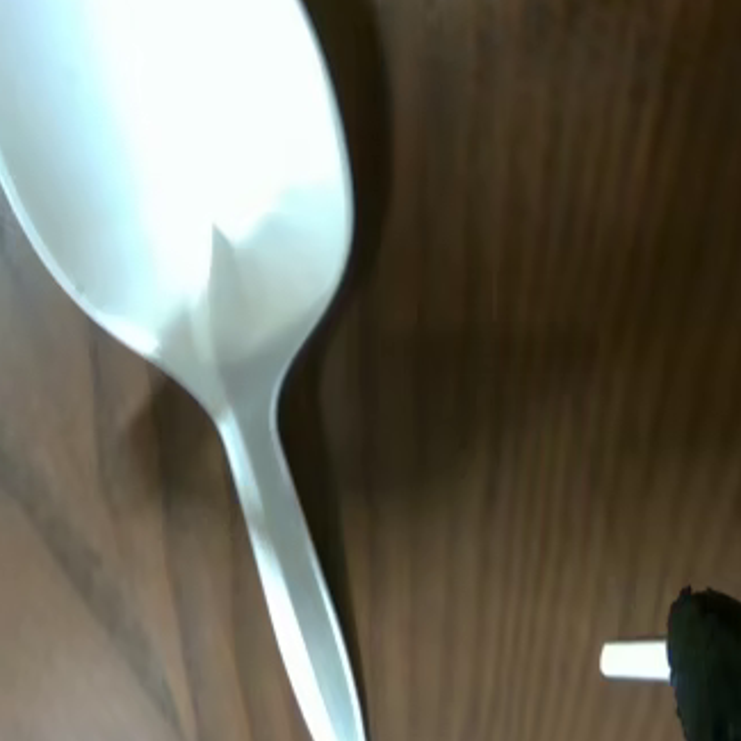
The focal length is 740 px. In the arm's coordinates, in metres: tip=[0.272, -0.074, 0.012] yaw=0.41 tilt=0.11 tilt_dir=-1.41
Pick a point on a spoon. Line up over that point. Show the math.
Spoon: pixel (149, 78)
Going straight down, the gripper lands at: (311, 508)
Error right in the image ≈ -0.019 m
Error up in the image ≈ 0.063 m
Image right, in the arm's axes = (cos(yaw), sin(yaw)) = (cos(0.41), sin(0.41)) = (0.917, 0.399)
Image up, in the arm's axes = (-sin(yaw), cos(yaw)) = (-0.399, 0.917)
Move = error right * image right + error up * image up = -0.019 * (0.917, 0.399) + 0.063 * (-0.399, 0.917) = (-0.043, 0.050) m
New position = tip + move = (0.272, -0.074) + (-0.043, 0.050) = (0.229, -0.024) m
Length of the move = sqrt((-0.043)^2 + 0.050^2) = 0.066 m
Lined up already (within 0.02 m)? 0.066 >= 0.02, so no
